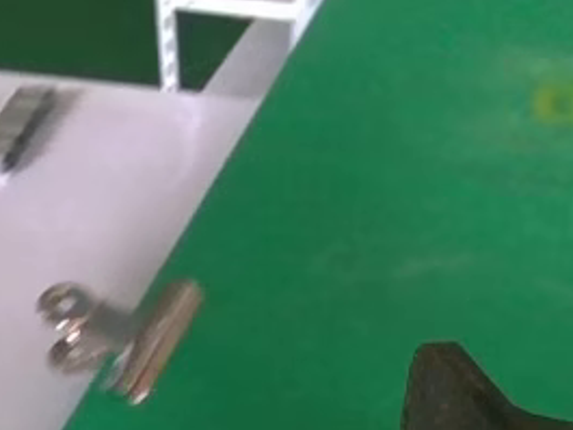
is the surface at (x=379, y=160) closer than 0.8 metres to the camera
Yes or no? yes
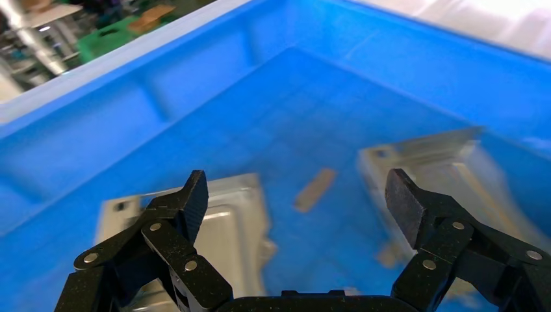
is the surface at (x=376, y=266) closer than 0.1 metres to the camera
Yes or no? no
